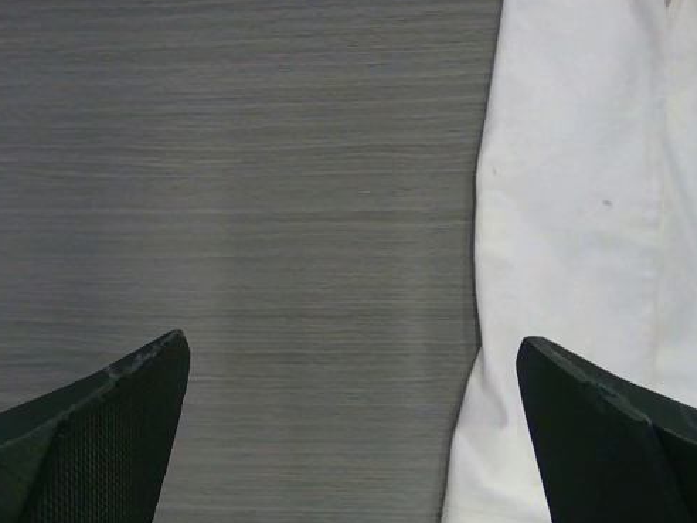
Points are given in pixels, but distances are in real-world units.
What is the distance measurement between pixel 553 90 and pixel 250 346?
10.41 inches

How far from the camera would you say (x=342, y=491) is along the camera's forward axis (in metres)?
0.348

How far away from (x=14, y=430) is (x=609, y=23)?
41.1 cm

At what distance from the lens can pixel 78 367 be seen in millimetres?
381

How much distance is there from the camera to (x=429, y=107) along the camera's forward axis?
1.242 feet

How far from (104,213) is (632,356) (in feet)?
1.198

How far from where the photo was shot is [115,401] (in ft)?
0.349

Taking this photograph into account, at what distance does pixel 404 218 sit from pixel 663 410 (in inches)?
11.11

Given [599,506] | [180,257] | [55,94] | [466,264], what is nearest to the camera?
[599,506]

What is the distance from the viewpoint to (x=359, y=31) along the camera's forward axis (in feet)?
1.290

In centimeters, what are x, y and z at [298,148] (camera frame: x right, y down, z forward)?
(-3.4, -7.7, 38.5)

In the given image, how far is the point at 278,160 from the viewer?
386 mm

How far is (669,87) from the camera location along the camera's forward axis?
0.361 metres

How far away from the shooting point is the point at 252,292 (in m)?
0.374

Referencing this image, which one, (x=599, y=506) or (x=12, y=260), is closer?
(x=599, y=506)

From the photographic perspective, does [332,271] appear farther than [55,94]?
No

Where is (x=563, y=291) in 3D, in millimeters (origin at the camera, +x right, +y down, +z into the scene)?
(137, 19, 349)

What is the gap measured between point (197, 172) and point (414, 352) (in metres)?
0.193

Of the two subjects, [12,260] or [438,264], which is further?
[12,260]

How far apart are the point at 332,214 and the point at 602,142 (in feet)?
0.605

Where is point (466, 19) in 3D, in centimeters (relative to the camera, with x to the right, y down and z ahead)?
(8.2, -16.7, 38.5)

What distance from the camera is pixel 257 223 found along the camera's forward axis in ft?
1.249

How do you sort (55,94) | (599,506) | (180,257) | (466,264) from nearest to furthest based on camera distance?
(599,506) → (466,264) → (180,257) → (55,94)
